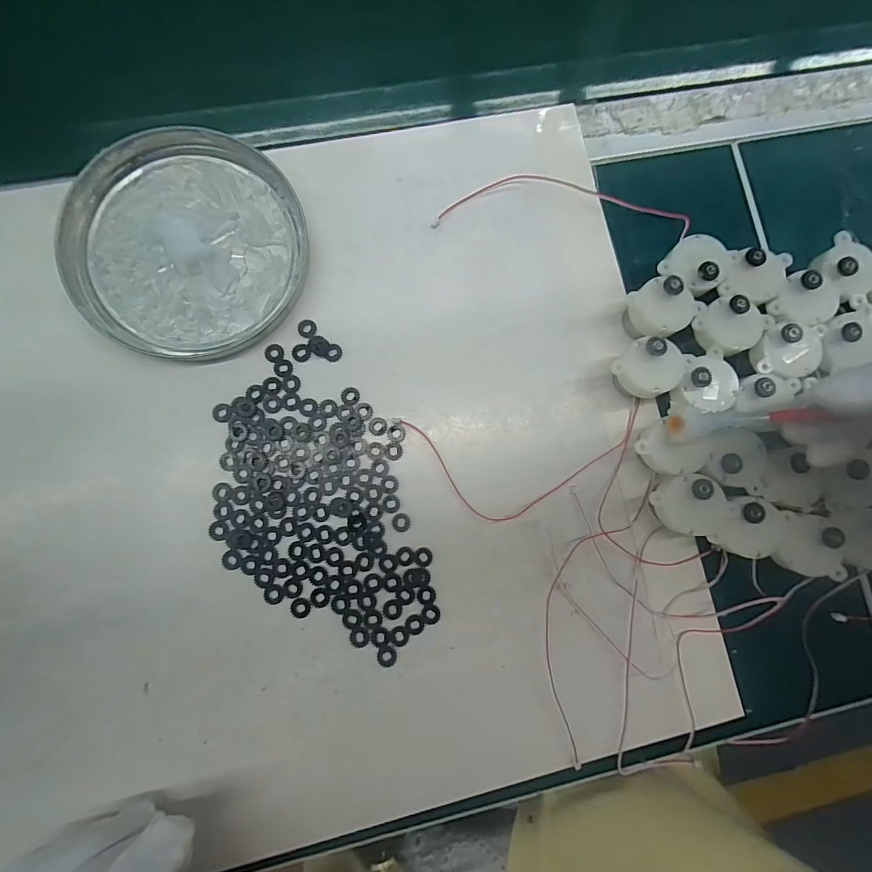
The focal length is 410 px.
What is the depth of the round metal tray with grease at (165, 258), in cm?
23.1
